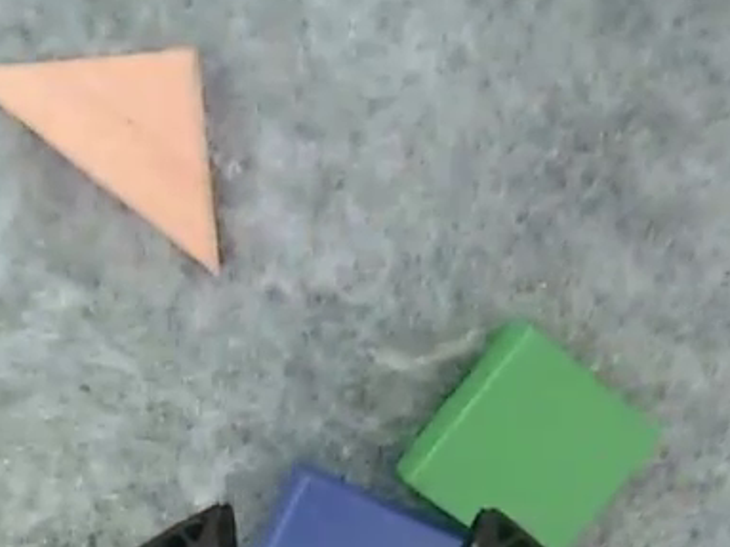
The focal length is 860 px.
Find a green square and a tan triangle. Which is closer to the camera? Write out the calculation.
Green square: pixel (530, 435), depth: about 15.5 cm
Tan triangle: pixel (128, 130), depth: about 13.2 cm
Comparison: 13.2 < 15.5
Answer: tan triangle
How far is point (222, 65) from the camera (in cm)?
14.0
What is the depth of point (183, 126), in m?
0.13
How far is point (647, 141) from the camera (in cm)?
15.8
